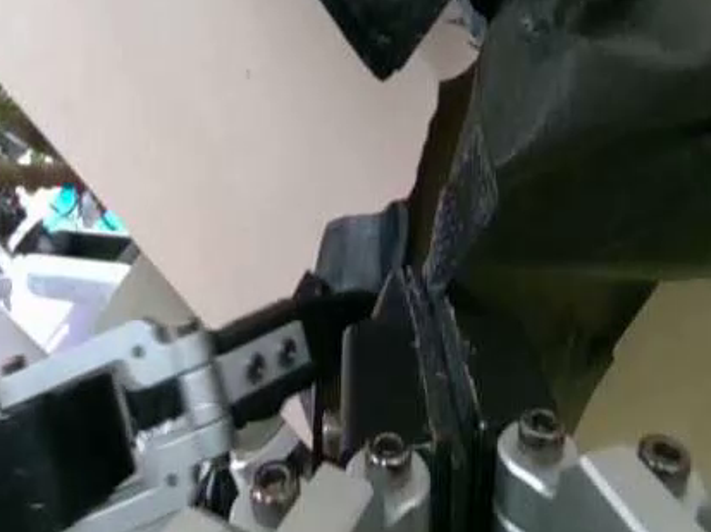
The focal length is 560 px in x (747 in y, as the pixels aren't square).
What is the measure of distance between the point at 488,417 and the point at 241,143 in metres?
0.56

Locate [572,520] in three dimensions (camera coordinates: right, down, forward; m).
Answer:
(0.032, 0.028, 0.081)

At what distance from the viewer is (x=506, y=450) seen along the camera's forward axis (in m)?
0.09

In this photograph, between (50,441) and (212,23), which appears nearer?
(50,441)

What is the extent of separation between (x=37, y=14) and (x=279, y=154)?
30.1 centimetres

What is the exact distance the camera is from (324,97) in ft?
1.86

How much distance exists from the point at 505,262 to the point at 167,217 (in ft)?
2.12

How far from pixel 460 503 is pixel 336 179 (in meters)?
0.52

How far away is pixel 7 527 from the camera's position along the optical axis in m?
0.14

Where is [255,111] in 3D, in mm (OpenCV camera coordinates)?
(-106, -123, 599)

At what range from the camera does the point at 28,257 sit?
2.01 meters

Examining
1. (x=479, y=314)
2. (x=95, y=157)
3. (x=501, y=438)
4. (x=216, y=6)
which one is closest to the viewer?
(x=501, y=438)

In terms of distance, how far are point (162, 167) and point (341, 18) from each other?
0.33 metres

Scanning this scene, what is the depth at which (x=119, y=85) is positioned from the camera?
639mm

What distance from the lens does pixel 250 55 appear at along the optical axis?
1.881 ft

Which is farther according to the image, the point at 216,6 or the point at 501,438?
the point at 216,6

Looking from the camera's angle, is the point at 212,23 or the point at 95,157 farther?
the point at 95,157

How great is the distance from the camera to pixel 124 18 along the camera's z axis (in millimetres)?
599

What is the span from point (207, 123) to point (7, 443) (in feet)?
1.69

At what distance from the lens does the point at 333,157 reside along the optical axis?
0.60 meters

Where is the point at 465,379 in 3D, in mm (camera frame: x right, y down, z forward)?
(21, 16, 107)

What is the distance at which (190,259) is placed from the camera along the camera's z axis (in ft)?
2.39

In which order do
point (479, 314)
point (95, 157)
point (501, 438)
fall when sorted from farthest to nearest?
point (95, 157), point (479, 314), point (501, 438)
